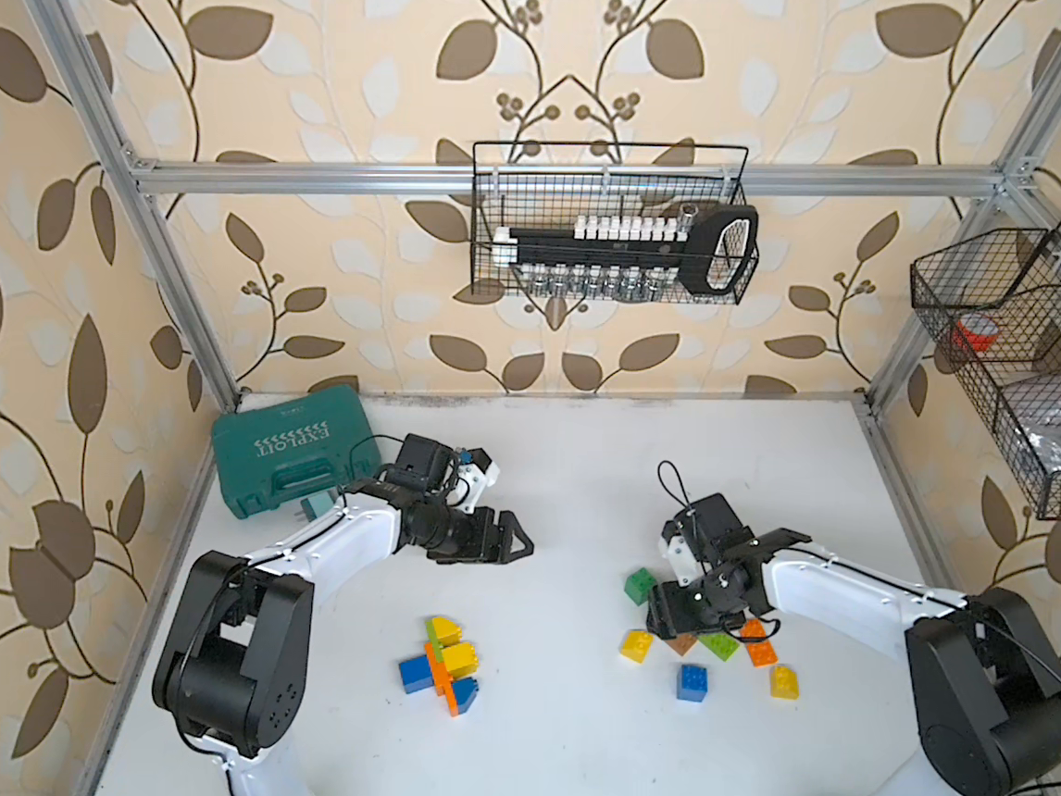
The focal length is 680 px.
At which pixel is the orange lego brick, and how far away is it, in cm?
(444, 681), 87.2 cm
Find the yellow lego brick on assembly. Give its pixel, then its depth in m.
(461, 659), 0.896 m
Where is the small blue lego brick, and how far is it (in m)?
(417, 674), 0.884 m
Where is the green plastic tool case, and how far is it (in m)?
(271, 457), 1.089 m
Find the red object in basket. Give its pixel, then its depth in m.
(973, 332), 0.895 m
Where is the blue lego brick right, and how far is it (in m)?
(691, 679), 0.864 m
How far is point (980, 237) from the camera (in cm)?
83.2
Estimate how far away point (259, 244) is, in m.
1.033
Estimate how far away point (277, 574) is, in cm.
52.0
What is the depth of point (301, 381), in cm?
124.2
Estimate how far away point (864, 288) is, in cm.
108.8
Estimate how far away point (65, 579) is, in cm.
83.5
